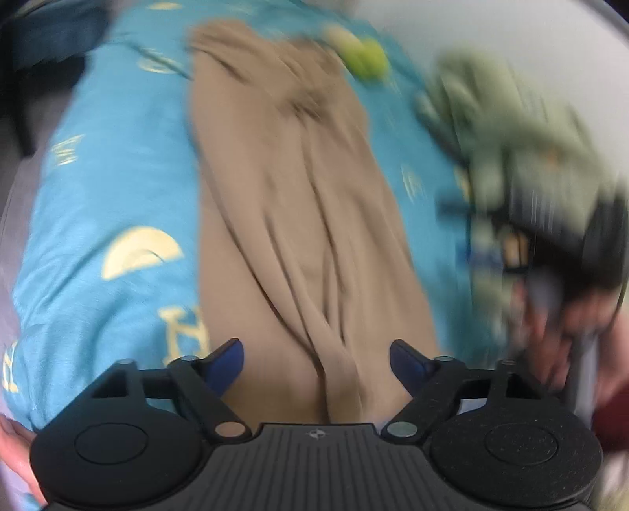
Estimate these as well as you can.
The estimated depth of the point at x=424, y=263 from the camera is 36.0 cm.
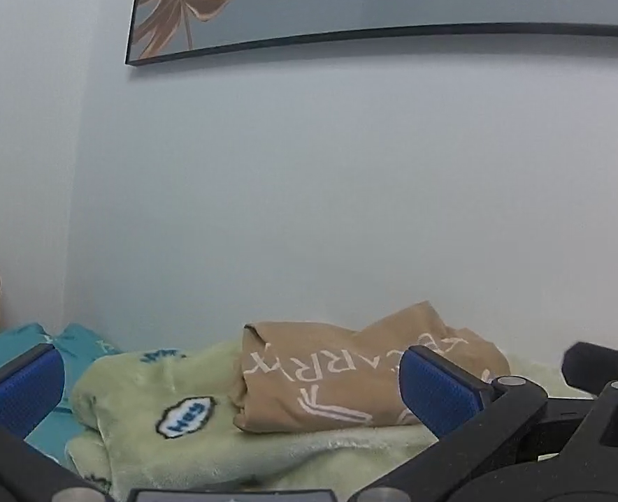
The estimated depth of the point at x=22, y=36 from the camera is 124.2 cm.
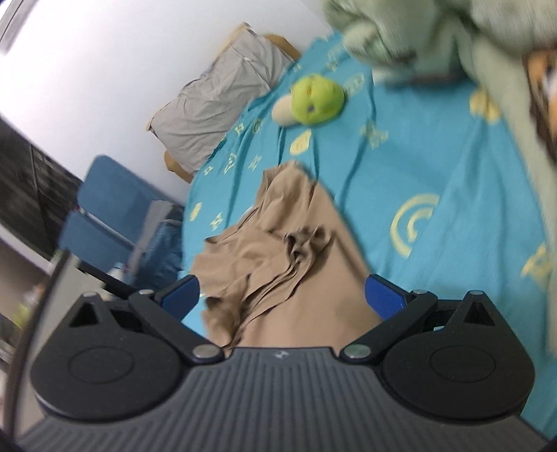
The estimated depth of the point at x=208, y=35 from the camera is 99.8 cm.
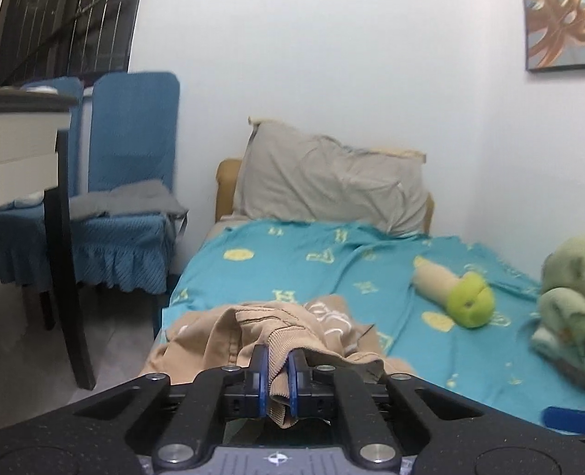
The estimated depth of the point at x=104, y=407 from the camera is 7.2 cm.
